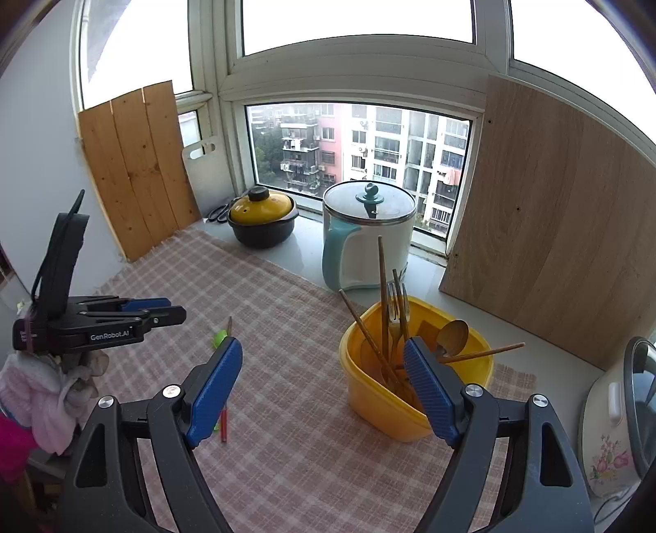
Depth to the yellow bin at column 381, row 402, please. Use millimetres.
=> That's 200 mm.
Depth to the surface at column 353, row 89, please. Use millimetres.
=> That's 397 mm.
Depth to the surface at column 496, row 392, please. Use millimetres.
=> That's 290 mm.
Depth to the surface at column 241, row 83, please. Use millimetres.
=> That's 516 mm.
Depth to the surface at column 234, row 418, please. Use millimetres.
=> That's 290 mm.
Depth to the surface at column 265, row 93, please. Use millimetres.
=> That's 504 mm.
